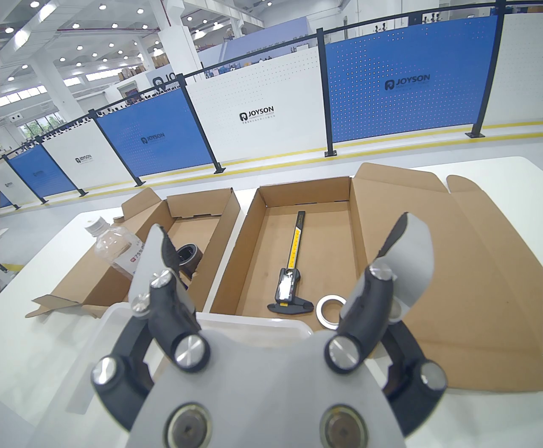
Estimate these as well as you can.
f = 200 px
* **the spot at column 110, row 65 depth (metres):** 3.55
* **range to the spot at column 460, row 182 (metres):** 0.41
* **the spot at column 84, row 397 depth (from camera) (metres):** 0.22
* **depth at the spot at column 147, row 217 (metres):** 0.52
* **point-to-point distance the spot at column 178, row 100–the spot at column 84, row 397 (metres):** 2.74
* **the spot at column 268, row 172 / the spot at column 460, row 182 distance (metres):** 2.09
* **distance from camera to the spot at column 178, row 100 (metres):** 2.30
